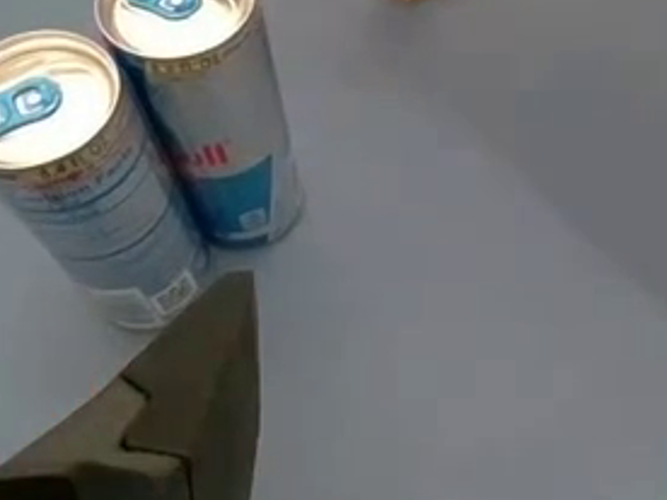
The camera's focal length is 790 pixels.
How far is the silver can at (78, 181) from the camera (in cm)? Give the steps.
Real size ≈ 4.9 cm
Edges: (30, 225), (144, 121)
Size in pixels = √((144 − 30)² + (225 − 121)²) = 154 px
Distance from the camera = focal length × real size ÷ size in pixels = 790 × 4.9 ÷ 154 = 25.1 cm
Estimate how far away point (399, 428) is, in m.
0.33
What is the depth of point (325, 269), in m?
0.36
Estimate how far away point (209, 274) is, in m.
0.35
